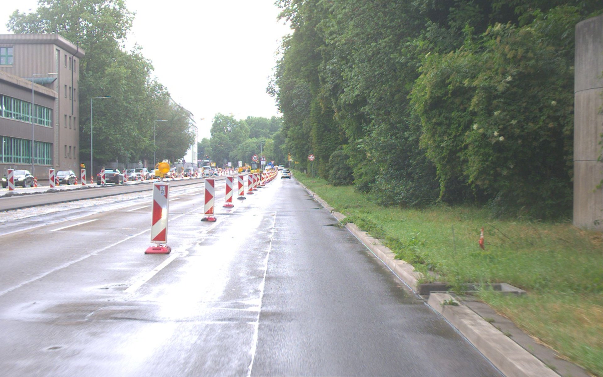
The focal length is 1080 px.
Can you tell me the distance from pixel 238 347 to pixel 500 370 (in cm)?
225

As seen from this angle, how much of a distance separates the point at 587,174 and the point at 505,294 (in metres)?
12.5

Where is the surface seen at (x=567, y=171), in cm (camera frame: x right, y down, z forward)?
(666, -33, 2669)

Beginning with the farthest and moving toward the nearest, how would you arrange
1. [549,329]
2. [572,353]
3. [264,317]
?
[264,317]
[549,329]
[572,353]

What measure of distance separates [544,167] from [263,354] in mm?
18331

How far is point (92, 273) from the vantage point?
15.2 meters

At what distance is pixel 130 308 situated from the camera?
455 inches

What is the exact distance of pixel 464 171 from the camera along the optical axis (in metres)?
28.3

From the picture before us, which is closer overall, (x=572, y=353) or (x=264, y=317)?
(x=572, y=353)

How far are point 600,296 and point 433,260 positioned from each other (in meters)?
3.57

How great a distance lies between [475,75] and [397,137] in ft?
27.9

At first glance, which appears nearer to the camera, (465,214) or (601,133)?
(601,133)

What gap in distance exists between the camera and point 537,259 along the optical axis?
630 inches

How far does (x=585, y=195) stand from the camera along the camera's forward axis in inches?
930

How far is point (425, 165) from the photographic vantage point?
35262mm

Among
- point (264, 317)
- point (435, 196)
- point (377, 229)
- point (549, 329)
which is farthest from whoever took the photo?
point (435, 196)

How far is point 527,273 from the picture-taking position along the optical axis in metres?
14.0

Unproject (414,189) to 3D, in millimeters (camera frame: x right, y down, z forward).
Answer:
(3584, 150, 33551)

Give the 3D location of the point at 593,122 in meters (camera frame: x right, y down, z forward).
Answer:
(6.32, -1.32, 23.11)

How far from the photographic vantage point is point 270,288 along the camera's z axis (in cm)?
1353

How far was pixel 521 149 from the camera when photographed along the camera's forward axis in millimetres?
24762

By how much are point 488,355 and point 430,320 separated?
2.01 meters

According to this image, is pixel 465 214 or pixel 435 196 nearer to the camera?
pixel 465 214
